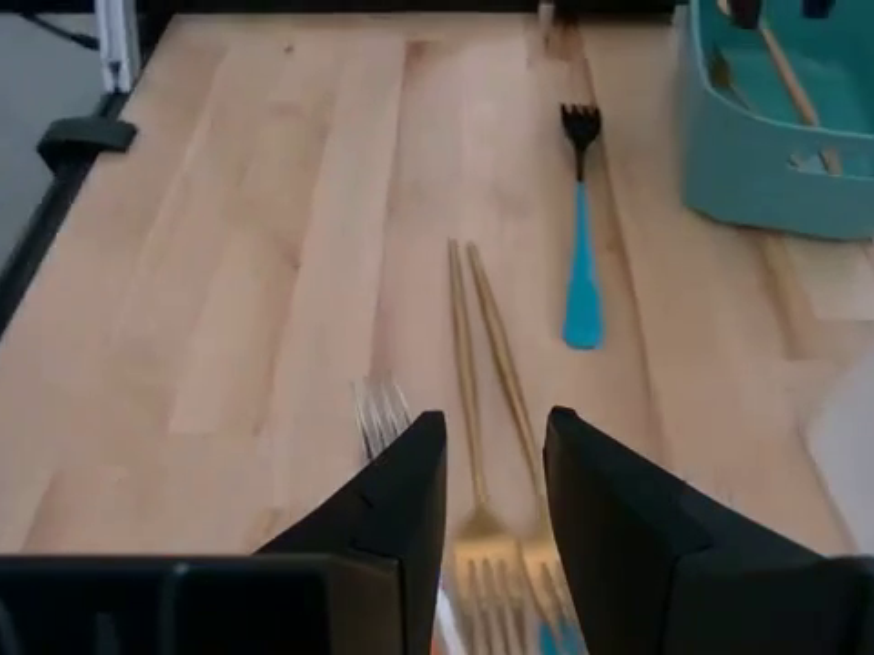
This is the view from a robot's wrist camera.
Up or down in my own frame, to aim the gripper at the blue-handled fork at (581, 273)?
Down.
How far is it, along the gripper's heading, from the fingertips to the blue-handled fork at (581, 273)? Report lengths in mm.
218 mm.
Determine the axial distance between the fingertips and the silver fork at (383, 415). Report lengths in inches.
5.9 in.
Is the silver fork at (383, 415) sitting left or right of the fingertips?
Left.
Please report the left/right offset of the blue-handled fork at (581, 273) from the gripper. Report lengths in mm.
Right 63 mm.
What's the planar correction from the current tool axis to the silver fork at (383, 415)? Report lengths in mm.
Left 41 mm; down 79 mm.
